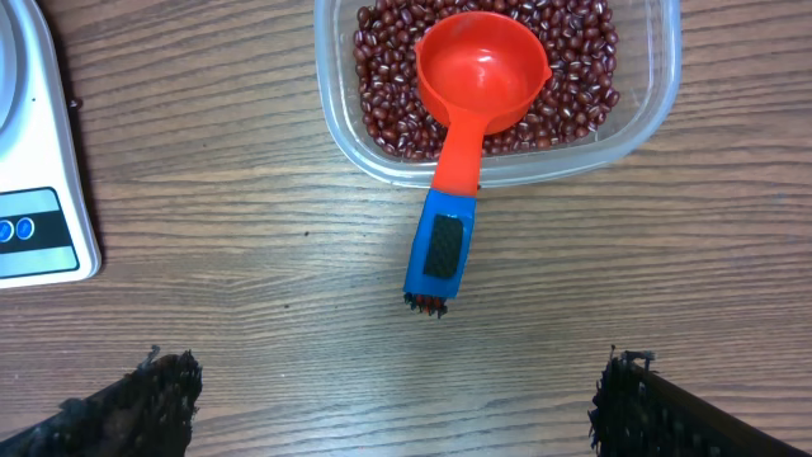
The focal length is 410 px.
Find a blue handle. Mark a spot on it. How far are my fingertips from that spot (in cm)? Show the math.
Where the fingertips would meet: pixel (401, 378), depth ≈ 9.5 cm
Blue handle: pixel (447, 205), depth ≈ 17.7 cm
Forward = object depth − fingertip depth = 17.7 − 9.5 = 8.2 cm
Right of the fingertips ≈ 1.9 cm
Down from the fingertips ≈ -4.4 cm
Distance = √(forward² + right² + down²) = √(8.2² + 1.9² + (-4.4)²) = 9.5 cm
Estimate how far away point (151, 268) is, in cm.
27.9
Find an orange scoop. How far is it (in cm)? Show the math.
Location: (484, 69)
Opposite edges: (417, 68), (508, 125)
Size in the image = √((508 − 417)² + (125 − 68)²) = 107 px
Physical size ≈ 5.3 cm
Depth = focal length × physical size ÷ size in the image = 410 × 5.3 ÷ 107 = 20.3 cm
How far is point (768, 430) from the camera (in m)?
0.264
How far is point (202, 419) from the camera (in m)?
0.289
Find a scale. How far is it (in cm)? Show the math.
Location: (48, 248)
Opposite edges: (50, 34), (50, 282)
Size in the image = 282 − 34 = 248 px
Physical size ≈ 15.7 cm
Depth = focal length × physical size ÷ size in the image = 410 × 15.7 ÷ 248 = 26.0 cm
